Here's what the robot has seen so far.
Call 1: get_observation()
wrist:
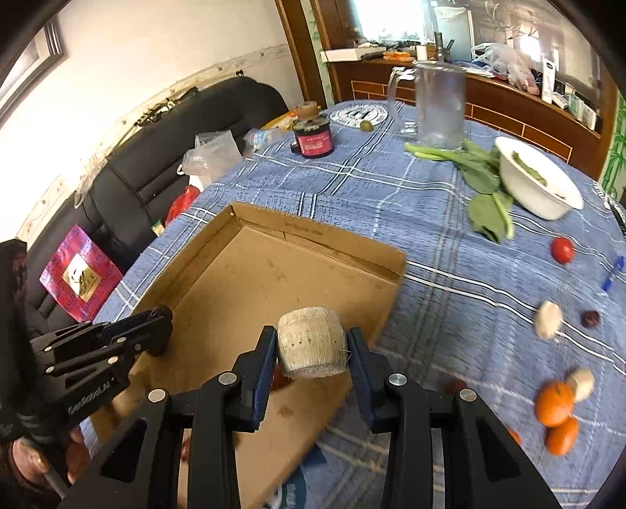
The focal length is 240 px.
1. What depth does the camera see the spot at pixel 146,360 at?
About 20.0 centimetres.
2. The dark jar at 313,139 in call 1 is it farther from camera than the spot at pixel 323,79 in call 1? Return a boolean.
false
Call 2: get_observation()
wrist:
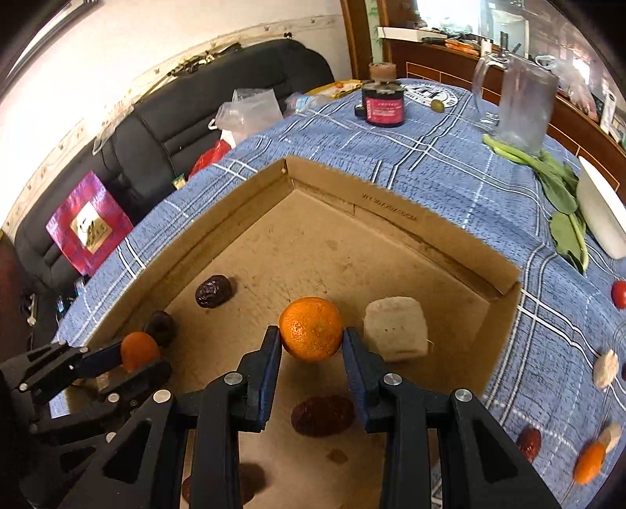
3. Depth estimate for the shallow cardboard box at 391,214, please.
I'd say 15.3 centimetres.
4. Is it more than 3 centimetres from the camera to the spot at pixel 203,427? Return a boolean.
true
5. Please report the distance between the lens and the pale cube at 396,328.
Depth: 10.8 centimetres.
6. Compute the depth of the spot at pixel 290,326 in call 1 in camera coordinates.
Estimated at 10.6 centimetres.
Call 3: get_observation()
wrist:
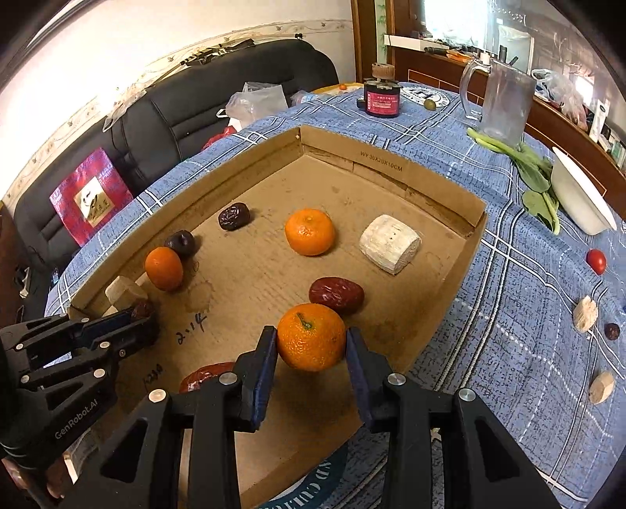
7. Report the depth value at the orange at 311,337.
I'd estimate 10.3 centimetres.
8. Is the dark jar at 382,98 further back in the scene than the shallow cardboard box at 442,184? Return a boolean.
true
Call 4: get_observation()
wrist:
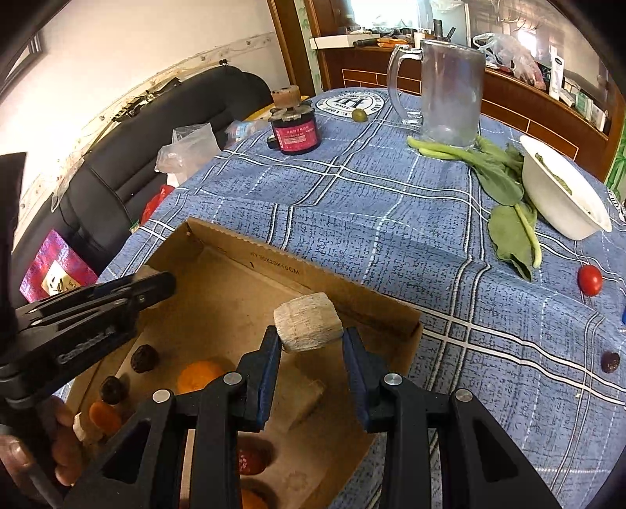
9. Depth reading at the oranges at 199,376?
I'd say 12.2 centimetres.
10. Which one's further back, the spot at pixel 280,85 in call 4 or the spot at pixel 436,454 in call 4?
The more distant is the spot at pixel 280,85 in call 4.
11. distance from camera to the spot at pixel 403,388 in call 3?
Roughly 6.8 centimetres.
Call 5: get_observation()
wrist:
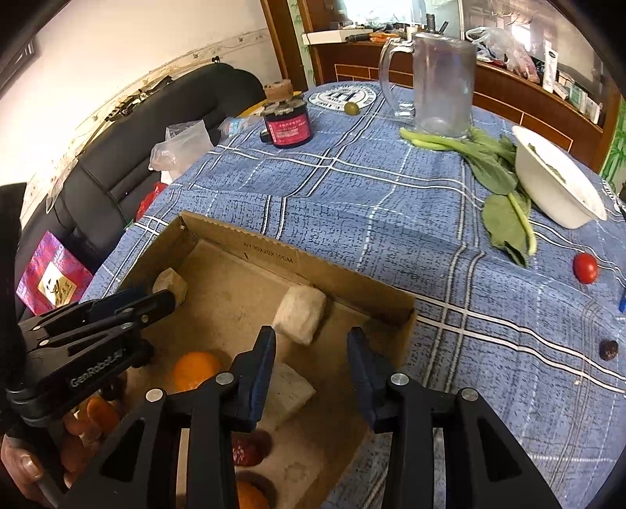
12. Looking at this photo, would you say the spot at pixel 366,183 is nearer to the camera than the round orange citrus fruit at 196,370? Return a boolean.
false
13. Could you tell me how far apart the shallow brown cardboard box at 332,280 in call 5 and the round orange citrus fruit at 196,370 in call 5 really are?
Around 9.8 centimetres, point to point.
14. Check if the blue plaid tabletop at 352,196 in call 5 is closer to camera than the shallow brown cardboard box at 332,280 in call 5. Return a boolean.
false
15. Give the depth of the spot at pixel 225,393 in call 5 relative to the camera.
Its depth is about 6.8 centimetres.
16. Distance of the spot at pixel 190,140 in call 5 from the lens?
57.1 centimetres.
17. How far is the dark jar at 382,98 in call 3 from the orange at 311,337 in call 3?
My estimate is 35.4 centimetres.
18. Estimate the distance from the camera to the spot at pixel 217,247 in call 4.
The depth is 19.9 centimetres.
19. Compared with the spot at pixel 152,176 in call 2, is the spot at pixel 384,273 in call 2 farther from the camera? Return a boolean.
false
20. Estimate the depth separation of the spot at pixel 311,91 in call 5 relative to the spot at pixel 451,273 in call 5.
24.3 centimetres farther.
